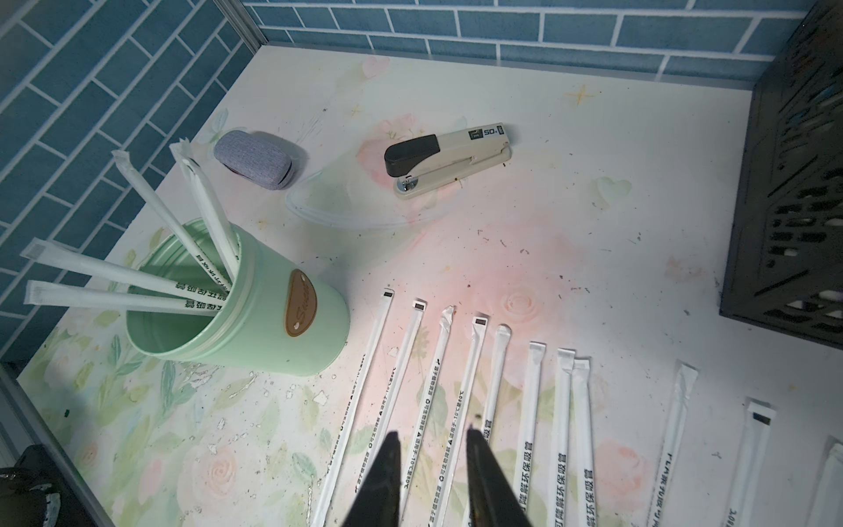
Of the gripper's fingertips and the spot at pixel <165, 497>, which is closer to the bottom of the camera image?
the spot at pixel <165, 497>
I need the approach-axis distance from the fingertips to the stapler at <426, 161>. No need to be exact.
~31 centimeters
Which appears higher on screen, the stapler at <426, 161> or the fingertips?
the stapler at <426, 161>
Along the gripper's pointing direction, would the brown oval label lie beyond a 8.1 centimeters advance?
yes
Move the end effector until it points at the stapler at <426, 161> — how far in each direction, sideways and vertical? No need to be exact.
left 0 centimeters / up 4 centimeters
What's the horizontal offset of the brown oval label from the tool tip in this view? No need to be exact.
left 12 centimeters
